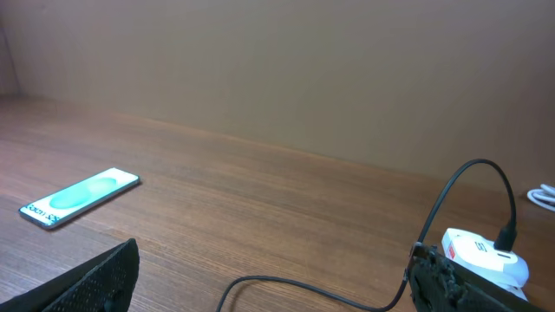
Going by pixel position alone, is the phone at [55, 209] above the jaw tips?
yes

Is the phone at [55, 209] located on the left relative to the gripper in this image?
yes

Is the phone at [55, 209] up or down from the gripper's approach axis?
down

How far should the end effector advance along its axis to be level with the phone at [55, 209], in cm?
23.5 centimeters

